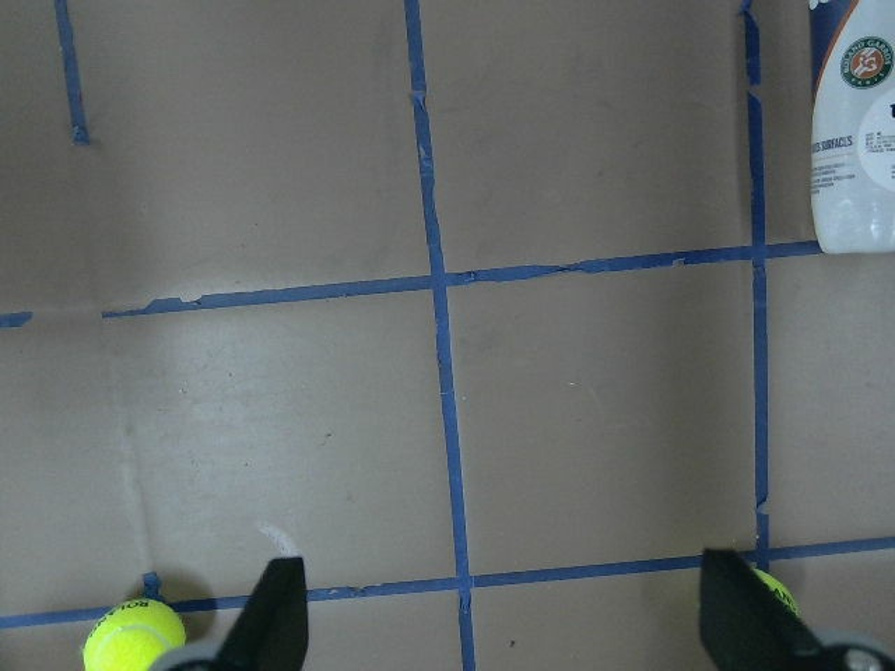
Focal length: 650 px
Should the end effector go left or right so it's aligned with the tennis ball at <141, 628>? Answer in JSON.
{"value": "left"}

how far is the tennis ball at <141, 628> in front of gripper along the direction its pointing
Answer in mm. Answer in JSON.
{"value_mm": 287}

In the gripper's frame of reference, is the tennis ball at <141, 628> up or down from the jaws' axis, and how much in mm? Answer in JSON. Use signs: + is down.
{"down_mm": 179}

